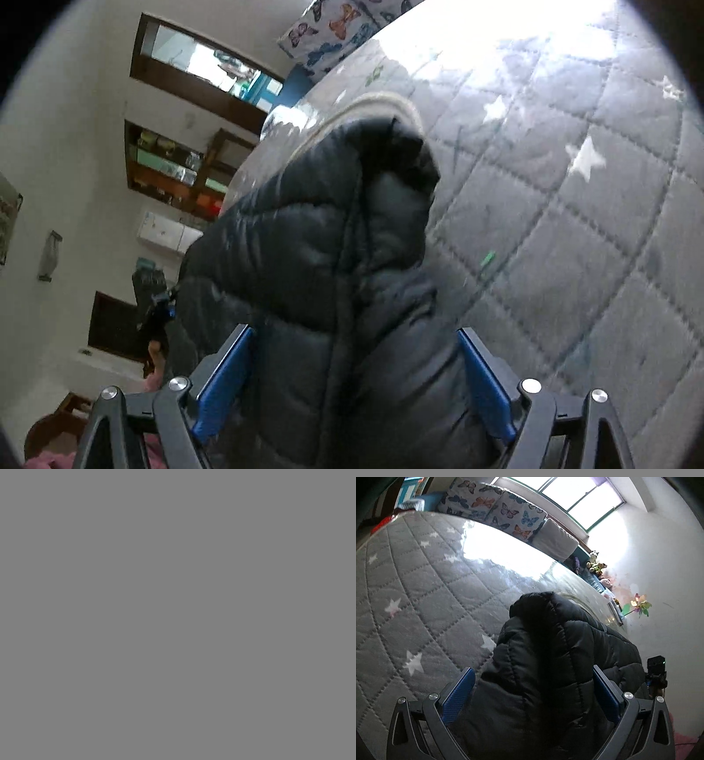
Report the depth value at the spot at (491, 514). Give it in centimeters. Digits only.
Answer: 100
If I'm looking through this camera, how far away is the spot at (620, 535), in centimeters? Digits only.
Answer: 158
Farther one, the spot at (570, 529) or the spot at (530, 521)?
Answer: spot at (570, 529)
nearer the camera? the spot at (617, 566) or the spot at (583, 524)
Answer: spot at (617, 566)
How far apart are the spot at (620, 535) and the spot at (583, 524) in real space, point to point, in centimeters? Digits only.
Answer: 82
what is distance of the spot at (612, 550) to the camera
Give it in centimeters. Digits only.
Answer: 175
